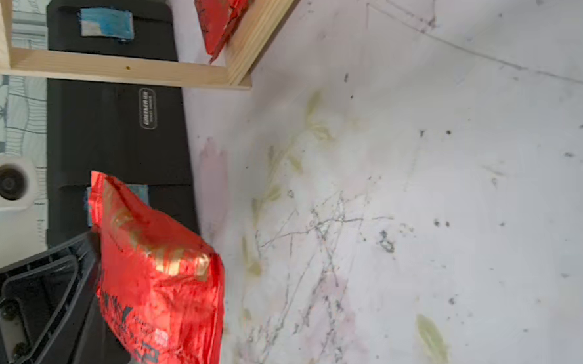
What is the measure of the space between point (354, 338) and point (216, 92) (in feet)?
1.02

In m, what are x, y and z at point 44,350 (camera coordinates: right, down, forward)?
(-0.117, 0.074, 0.200)

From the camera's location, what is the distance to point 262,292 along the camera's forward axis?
0.40 metres

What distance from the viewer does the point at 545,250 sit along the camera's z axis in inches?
7.27

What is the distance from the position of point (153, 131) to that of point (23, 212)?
31.8 centimetres

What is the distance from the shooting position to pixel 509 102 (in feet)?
0.64

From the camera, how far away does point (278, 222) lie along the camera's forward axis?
0.38 metres

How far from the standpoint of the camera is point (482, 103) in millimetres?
205

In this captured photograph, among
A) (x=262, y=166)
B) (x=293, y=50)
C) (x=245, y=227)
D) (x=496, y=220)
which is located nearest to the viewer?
(x=496, y=220)

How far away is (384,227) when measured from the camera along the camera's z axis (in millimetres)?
262

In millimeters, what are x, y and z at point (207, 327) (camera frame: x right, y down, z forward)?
(-30, 46, 153)

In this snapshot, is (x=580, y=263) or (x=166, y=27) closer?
(x=580, y=263)

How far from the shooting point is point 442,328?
0.754ft

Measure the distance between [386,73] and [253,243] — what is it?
21.6cm

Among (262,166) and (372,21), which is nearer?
(372,21)

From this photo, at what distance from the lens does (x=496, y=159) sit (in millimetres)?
201

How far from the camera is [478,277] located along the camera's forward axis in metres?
0.21

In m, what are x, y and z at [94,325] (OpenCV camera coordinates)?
(-0.099, 0.066, 0.214)

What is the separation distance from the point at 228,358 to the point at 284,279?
0.17 meters

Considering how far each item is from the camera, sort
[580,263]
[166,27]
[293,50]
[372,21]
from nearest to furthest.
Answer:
[580,263], [372,21], [293,50], [166,27]

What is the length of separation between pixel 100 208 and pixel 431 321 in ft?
0.55

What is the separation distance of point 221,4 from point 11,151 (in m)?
0.53

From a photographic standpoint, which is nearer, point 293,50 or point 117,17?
point 293,50
